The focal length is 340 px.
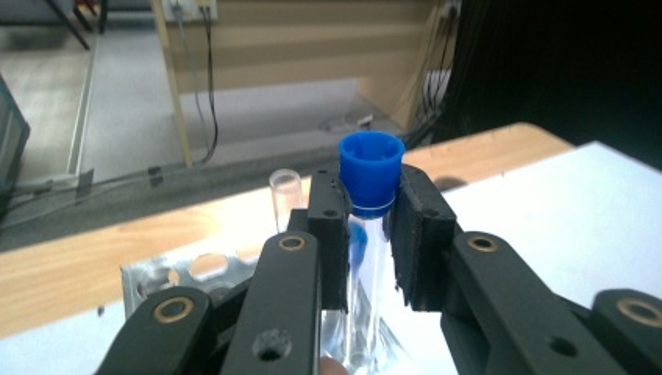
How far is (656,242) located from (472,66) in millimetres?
1121

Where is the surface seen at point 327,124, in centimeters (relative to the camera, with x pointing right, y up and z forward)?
(-1.9, 35.9, 192.6)

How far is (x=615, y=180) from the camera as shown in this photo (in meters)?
0.397

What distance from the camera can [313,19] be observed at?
53.87 inches

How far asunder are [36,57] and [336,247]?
334.1 cm

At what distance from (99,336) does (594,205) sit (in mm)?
453

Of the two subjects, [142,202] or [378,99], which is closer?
[142,202]

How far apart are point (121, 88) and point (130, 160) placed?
90.0 cm

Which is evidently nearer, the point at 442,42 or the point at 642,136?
the point at 642,136

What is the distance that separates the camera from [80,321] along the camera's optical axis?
0.711ft

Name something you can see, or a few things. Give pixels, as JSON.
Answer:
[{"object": "clear tube", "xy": [370, 211]}]

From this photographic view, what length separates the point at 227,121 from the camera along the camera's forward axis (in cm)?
187.9

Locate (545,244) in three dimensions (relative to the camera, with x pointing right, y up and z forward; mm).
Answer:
(195, -51, 304)

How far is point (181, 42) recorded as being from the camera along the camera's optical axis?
1214 mm

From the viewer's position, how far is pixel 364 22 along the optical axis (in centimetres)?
146.8

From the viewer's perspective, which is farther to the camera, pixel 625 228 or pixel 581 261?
pixel 625 228

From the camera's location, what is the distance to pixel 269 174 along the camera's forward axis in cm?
150.7

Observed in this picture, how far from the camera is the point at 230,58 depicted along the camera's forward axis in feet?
4.352
